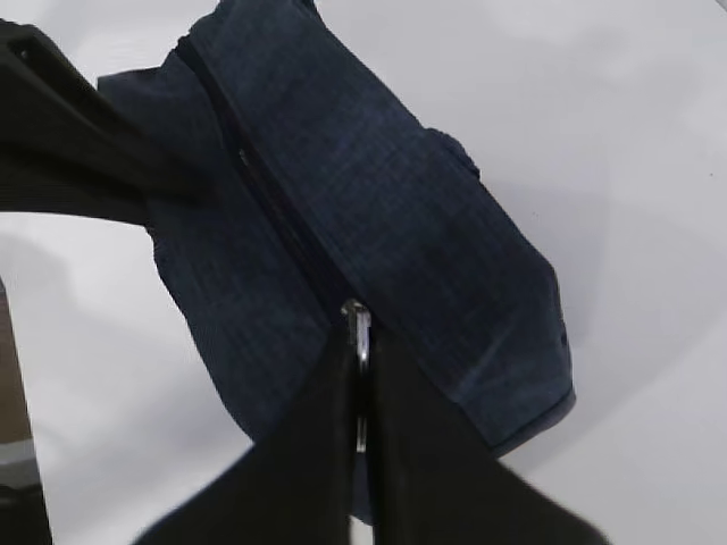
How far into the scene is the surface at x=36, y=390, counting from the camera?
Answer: approximately 39.5 cm
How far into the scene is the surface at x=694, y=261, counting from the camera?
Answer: approximately 34.8 cm
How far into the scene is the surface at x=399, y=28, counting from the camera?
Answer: approximately 45.3 cm
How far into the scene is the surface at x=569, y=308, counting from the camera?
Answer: approximately 35.2 cm
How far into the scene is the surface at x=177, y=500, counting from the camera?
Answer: approximately 35.1 cm
